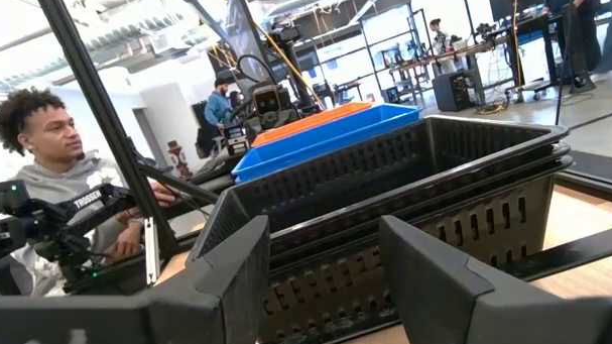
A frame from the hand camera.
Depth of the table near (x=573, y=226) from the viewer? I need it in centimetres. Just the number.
40.5

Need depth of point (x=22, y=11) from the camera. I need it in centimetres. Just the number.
406.3

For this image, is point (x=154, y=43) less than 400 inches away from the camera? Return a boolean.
true

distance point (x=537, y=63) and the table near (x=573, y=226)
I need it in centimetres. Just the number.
495.4

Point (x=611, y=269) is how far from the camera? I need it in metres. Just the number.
0.325

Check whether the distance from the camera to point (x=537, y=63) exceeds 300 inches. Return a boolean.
false

